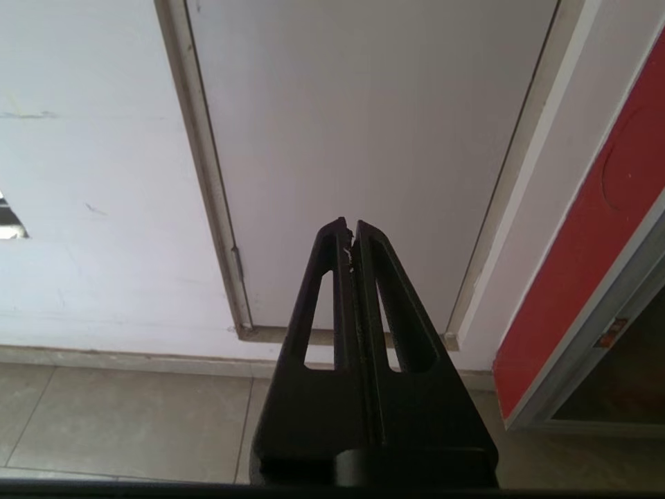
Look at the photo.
Question: Depth reading at the spot at pixel (x=535, y=62)?
(A) 25.7 inches
(B) 15.7 inches
Answer: A

Question: What's the distance from my viewpoint to the spot at pixel (x=205, y=127)?
(A) 29.1 inches
(B) 49.1 inches
Answer: A

Question: Is the spot at pixel (x=62, y=326) more distant from the camera than 20 inches?
(A) Yes
(B) No
Answer: A

Question: Depth ordering question: the spot at pixel (x=401, y=201) in front of the spot at pixel (x=30, y=463) relative to the camera?
(A) Yes
(B) No
Answer: A

Question: Tell me how far into the scene the spot at pixel (x=281, y=144) sits, measured from the camera.
(A) 49.8 inches
(B) 138.4 inches
(C) 83.0 inches
(D) 29.8 inches
Answer: D

Question: What is the Euclidean distance between the spot at pixel (x=281, y=144) and the spot at pixel (x=30, y=463)?
(A) 40.9 inches
(B) 17.6 inches
(C) 26.9 inches
Answer: A

